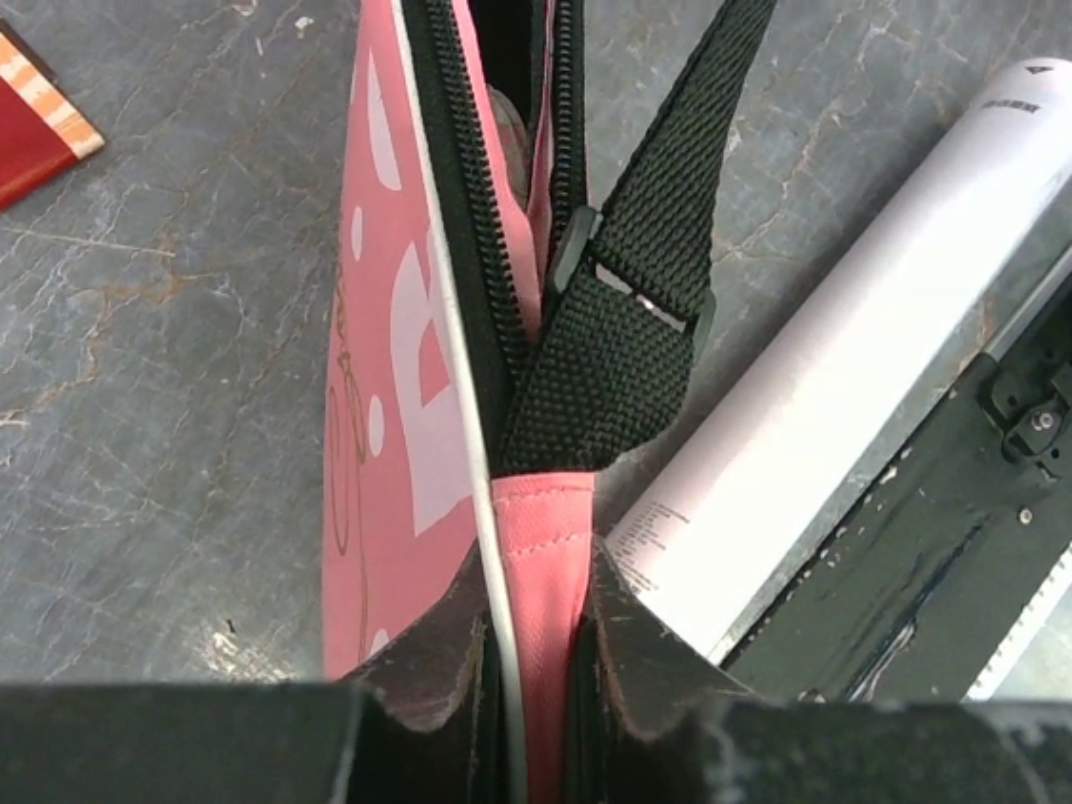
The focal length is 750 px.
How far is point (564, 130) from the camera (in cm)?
11.9
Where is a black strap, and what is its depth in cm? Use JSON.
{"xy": [604, 385], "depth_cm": 10.3}
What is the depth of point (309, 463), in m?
0.321
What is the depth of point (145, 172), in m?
0.313
